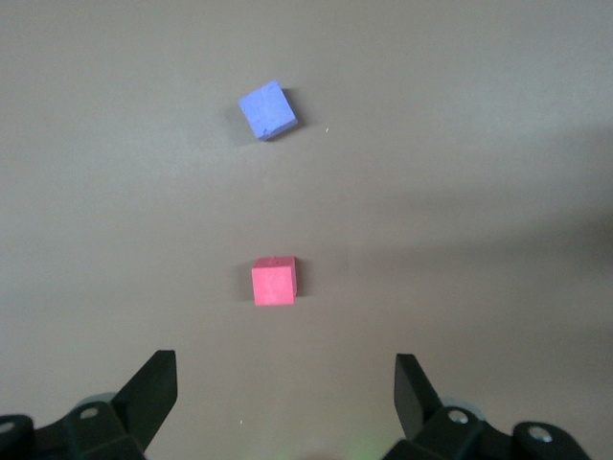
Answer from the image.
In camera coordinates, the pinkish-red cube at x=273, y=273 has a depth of 55.6 centimetres.
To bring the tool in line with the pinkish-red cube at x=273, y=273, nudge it left.
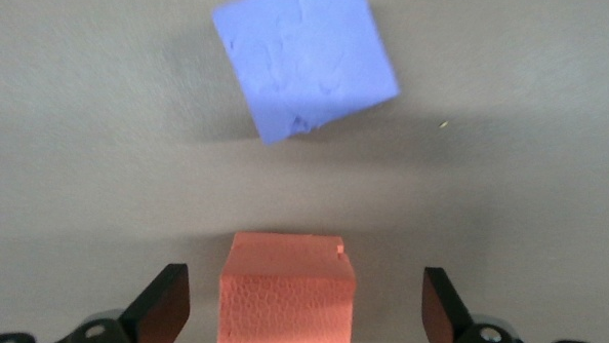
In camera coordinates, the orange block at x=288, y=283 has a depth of 16.6 centimetres.
